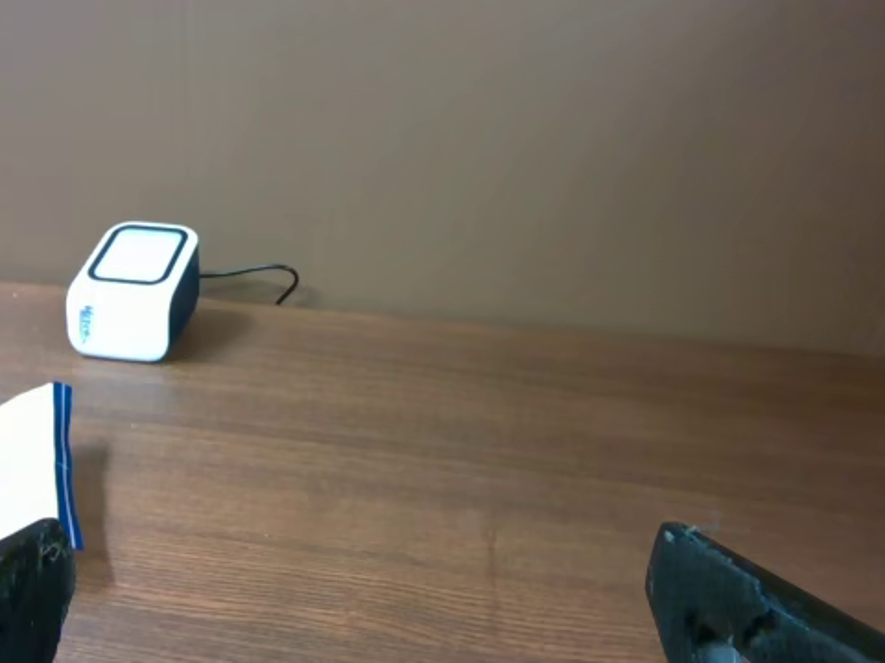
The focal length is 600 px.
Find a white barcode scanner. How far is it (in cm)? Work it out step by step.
Position in the image: (135, 286)
Edges: (72, 284), (198, 298)
Size in the image = √((198 − 72)² + (298 − 284)²) = 127 px
Actual size ≈ 10.7 cm
Distance = focal length × actual size ÷ size in the image = 600 × 10.7 ÷ 127 = 50.6 cm
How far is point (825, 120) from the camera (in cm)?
52.3
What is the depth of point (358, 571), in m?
0.322
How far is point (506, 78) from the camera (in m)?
0.533
